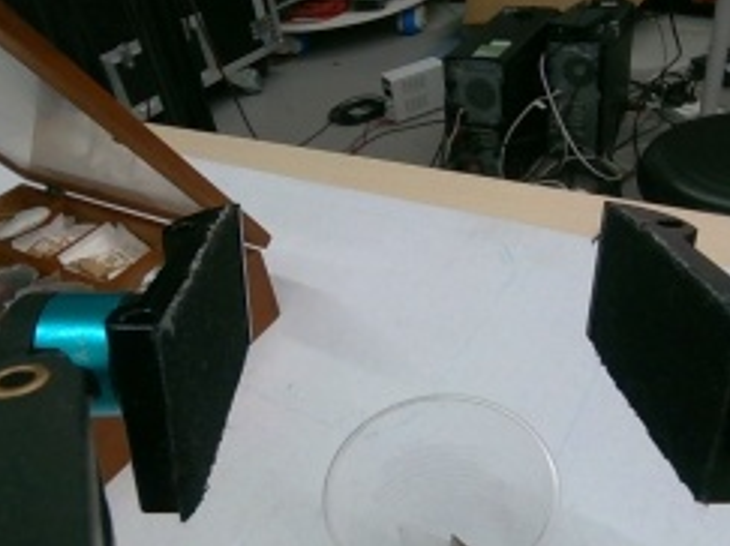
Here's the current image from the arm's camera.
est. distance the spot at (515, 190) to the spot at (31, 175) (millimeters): 371
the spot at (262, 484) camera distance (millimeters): 317
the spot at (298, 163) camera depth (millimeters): 607
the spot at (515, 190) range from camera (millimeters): 519
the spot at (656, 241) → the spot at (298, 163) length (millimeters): 534
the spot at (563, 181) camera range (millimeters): 1725
